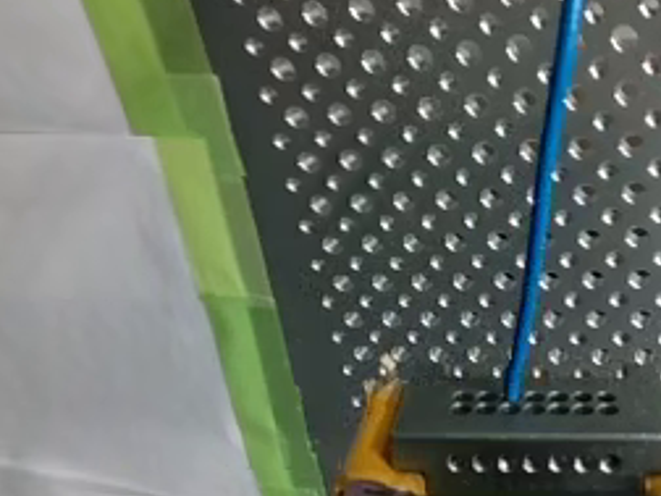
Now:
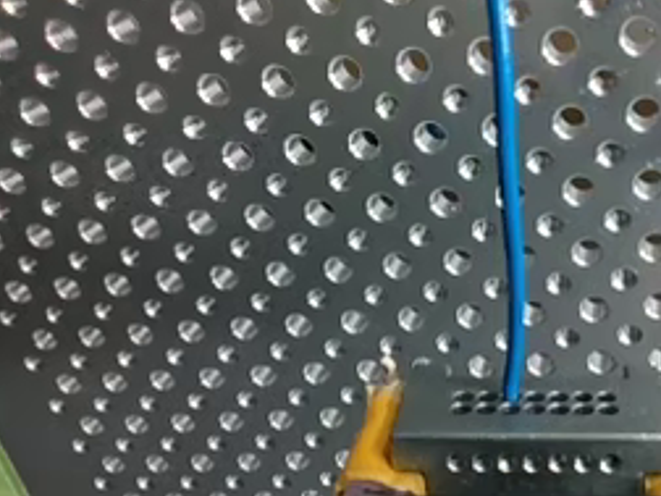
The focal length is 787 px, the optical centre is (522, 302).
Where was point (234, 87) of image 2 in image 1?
[563, 280]
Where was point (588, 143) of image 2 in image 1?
out of view
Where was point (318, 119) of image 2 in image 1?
[614, 301]
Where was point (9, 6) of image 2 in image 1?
[424, 222]
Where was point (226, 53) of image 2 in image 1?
[563, 260]
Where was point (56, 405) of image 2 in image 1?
hidden
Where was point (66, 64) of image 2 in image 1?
[453, 257]
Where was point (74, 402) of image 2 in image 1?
hidden
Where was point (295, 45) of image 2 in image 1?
[610, 260]
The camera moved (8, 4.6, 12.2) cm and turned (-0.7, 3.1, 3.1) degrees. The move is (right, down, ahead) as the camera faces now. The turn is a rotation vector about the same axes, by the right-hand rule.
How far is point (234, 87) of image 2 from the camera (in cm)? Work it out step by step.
In image 1: (563, 280)
Lens distortion: small
Corrected for the turn = (563, 280) rotated by (0.7, -3.1, -3.1) degrees = (519, 269)
Disparity in x = 519 − 234 = 285 px
Pixels from centre = 519 − 522 = -3 px
Depth = (focal length × move right − pixels from centre × move ahead) / disparity = (787 × 8 − (-3) × 12.2) / 285 = (6296 − (-36.6)) / 285 = 6332.6 / 285 = 22.2 cm
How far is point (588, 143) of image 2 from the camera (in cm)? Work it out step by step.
In image 1: out of view, so can't triangulate
Depth by eye ≈ 21.7 cm
